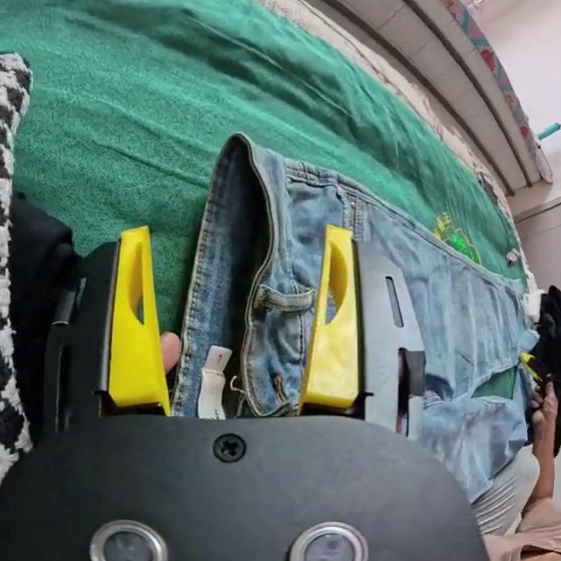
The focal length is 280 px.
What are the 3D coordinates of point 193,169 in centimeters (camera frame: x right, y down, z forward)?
(-6.9, -8.8, 20.5)

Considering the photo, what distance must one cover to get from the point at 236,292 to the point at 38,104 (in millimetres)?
214

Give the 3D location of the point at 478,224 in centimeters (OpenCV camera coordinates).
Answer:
(53.5, -12.6, 64.9)

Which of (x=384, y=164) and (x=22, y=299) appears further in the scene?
(x=384, y=164)

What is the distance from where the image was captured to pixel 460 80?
1175 millimetres

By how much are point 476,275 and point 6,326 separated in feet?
2.362

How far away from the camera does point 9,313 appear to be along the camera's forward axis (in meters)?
0.086

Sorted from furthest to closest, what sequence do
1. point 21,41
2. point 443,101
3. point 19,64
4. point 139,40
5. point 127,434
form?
1. point 443,101
2. point 139,40
3. point 21,41
4. point 19,64
5. point 127,434

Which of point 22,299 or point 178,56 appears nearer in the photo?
point 22,299

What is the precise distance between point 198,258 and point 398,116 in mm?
485

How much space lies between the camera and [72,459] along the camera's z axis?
0.042 metres

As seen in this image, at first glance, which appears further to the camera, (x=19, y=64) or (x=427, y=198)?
(x=427, y=198)

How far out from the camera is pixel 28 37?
0.399 feet

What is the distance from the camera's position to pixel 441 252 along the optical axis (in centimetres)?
44.5

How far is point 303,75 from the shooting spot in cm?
31.0

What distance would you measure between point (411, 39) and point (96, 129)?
1554mm

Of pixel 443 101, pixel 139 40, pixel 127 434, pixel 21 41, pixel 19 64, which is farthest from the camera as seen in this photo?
pixel 443 101

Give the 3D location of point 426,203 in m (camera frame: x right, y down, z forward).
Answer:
(0.272, -0.131, 0.471)

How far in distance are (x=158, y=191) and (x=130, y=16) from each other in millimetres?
223

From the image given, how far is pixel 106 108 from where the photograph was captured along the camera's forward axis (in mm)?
166

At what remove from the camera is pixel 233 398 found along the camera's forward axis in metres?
0.182

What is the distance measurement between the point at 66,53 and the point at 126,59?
0.061 meters

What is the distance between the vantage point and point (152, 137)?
0.188 m
